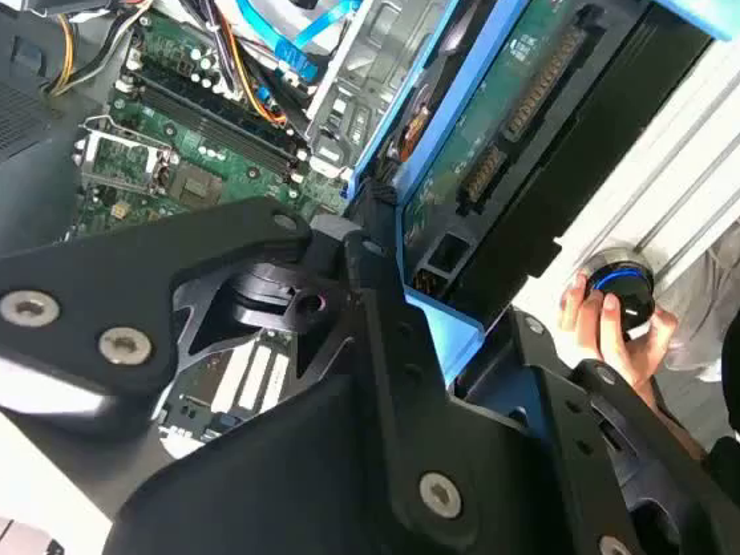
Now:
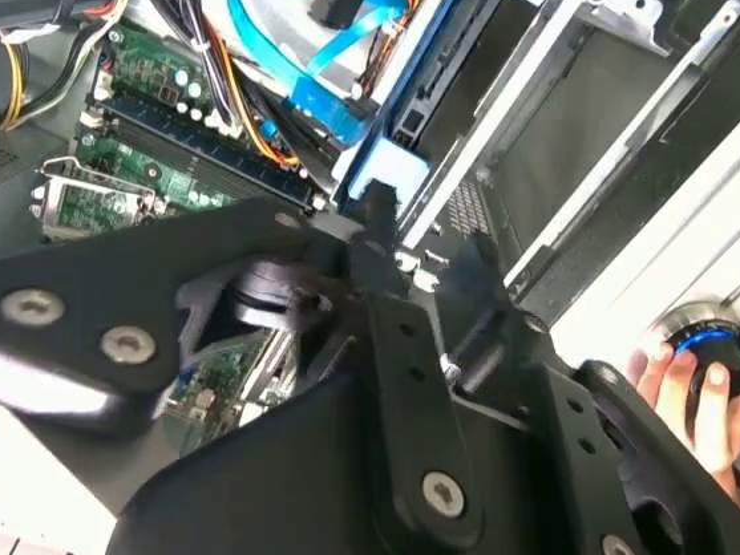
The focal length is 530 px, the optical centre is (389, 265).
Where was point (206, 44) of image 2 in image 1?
[217, 26]
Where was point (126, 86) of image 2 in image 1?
[151, 61]
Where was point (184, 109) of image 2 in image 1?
[196, 79]
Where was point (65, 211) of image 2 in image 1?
[98, 163]
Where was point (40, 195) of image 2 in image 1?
[81, 146]
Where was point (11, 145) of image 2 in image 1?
[58, 107]
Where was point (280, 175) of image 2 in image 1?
[272, 133]
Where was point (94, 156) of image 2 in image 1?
[124, 116]
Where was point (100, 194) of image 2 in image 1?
[127, 147]
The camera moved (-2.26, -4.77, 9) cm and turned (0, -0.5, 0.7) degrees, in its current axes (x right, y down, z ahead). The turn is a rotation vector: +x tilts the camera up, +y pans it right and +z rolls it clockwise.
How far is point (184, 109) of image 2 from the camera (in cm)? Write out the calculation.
In image 1: (196, 79)
Lens distortion: small
With the camera's turn undone = (196, 79) rotated by (0, 0.5, -0.7) degrees = (199, 82)
Disparity in y = 82 - 109 = -27 px
Pixels from centre = 82 - 265 = -183 px
Depth = (focal length × move down - pixels from centre × move ahead) / disparity = (530 × (-4.77) - (-183) × 9) / (-27) = (-2528.1 - (-1647)) / (-27) = -881.1 / (-27) = 32.6 cm
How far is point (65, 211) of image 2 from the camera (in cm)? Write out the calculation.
In image 1: (98, 163)
Lens distortion: small
With the camera's turn undone = (98, 163) rotated by (0, 0.5, -0.7) degrees = (103, 167)
Disparity in y = 167 - 211 = -44 px
Pixels from centre = 167 - 265 = -98 px
Depth = (focal length × move down - pixels from centre × move ahead) / disparity = (530 × (-4.77) - (-98) × 9) / (-44) = (-2528.1 - (-882)) / (-44) = -1646.1 / (-44) = 37.4 cm
